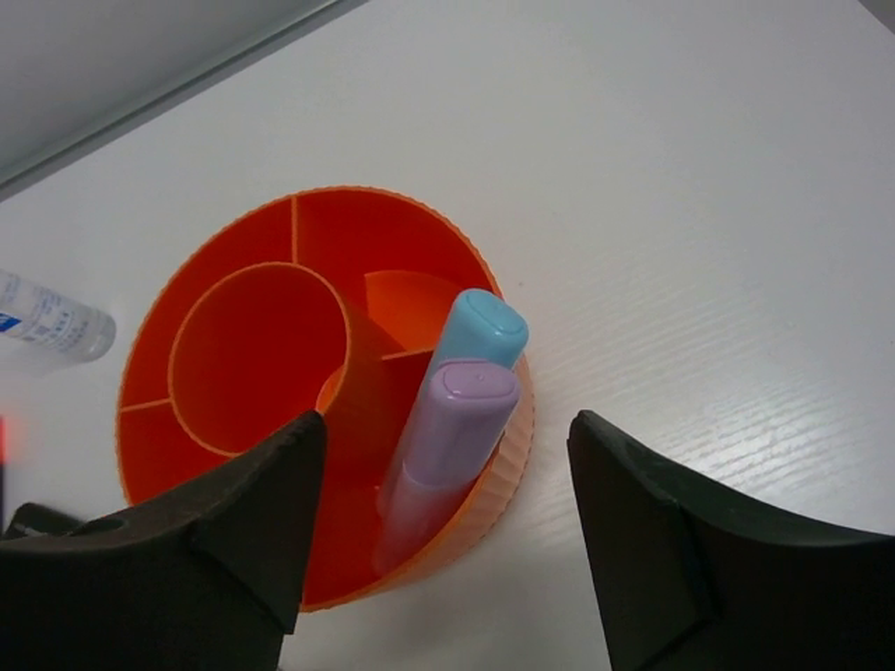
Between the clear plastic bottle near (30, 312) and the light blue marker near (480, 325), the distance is 0.273 m.
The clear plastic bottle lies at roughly 0.286 m from the camera.
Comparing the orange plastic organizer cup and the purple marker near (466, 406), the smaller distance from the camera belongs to the purple marker.
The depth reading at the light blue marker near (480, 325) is 0.139 m.
